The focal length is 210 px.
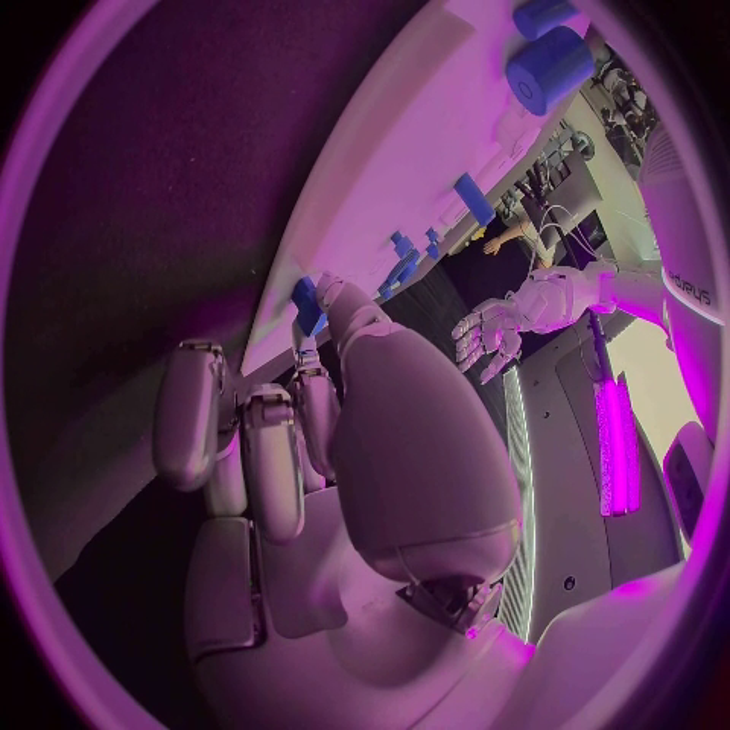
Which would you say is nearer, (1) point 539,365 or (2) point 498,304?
(2) point 498,304

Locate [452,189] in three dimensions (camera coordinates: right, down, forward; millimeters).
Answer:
(75, -116, 134)

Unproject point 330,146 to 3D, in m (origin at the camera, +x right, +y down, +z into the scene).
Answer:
(-0.011, -0.066, 0.060)

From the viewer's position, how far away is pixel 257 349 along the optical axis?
15.0 cm

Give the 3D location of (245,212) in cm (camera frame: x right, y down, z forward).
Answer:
(-4.4, -4.7, 6.3)

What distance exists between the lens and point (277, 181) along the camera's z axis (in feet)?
0.206

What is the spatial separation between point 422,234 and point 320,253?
8.02 inches

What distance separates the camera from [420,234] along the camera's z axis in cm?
22.6

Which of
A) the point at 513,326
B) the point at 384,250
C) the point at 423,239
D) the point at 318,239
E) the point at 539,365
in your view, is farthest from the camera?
the point at 539,365

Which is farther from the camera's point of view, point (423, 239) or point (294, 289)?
point (423, 239)

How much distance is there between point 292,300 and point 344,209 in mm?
69

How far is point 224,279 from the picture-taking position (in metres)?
0.078

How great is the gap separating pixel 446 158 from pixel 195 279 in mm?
135

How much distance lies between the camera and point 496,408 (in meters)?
1.993

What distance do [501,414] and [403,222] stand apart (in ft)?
8.336

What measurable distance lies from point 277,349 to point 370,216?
136mm

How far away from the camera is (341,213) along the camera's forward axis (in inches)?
2.90

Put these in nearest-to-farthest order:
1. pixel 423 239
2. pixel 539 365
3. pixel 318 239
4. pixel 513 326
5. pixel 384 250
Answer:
pixel 318 239 → pixel 384 250 → pixel 423 239 → pixel 513 326 → pixel 539 365

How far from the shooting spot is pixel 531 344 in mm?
2295

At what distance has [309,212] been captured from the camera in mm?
76

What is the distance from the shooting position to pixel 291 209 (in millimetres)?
80

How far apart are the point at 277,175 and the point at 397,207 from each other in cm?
6.9
